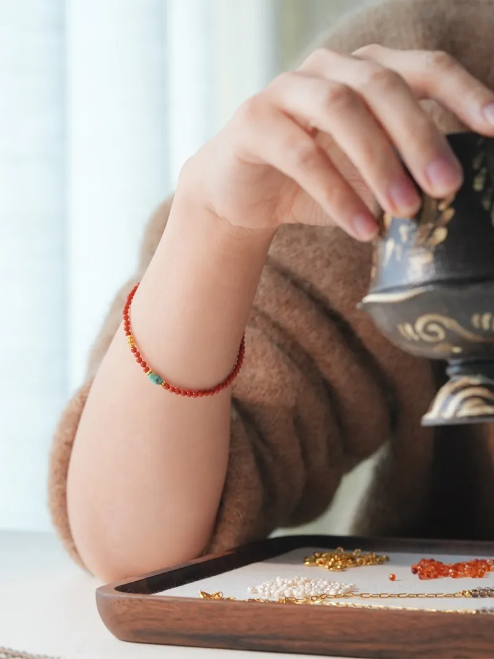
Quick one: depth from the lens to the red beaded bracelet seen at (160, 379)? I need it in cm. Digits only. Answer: 66.6
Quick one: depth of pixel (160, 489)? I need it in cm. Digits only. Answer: 68.6
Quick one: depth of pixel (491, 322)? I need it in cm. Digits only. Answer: 47.8
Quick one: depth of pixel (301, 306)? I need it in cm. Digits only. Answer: 73.8
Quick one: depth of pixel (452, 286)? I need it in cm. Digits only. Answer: 47.4
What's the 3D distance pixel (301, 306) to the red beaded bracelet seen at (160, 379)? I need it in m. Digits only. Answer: 0.113
